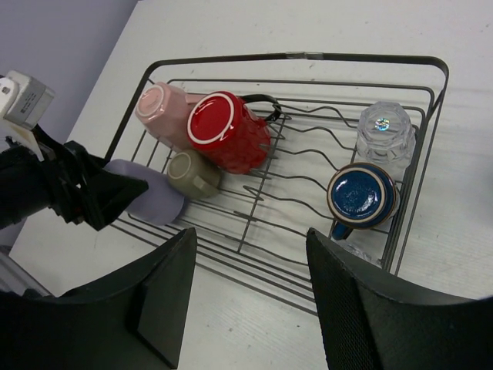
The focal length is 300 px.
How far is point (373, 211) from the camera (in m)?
0.26
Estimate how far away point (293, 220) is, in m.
0.40
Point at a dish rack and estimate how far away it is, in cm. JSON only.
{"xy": [308, 56], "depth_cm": 46.5}
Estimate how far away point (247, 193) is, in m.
0.44
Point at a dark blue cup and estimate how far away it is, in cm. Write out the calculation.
Position in the image: (361, 195)
Endpoints: (329, 208), (395, 182)
Size in pixels = √((395 - 329)² + (208 - 182)²) = 71 px
Real size ≈ 6.2 cm
Depth = focal length · real size / size in pixels = 300 · 6.2 / 71 = 26.2 cm
